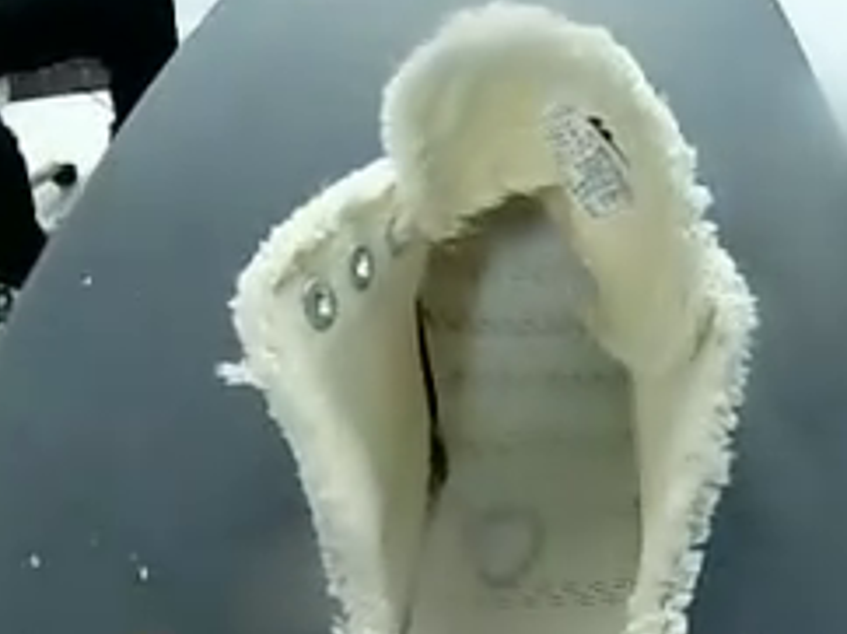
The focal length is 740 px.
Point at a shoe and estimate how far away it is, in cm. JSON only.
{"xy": [512, 450], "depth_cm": 22.1}
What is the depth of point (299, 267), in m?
0.147
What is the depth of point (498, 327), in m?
0.248
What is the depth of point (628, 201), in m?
0.149
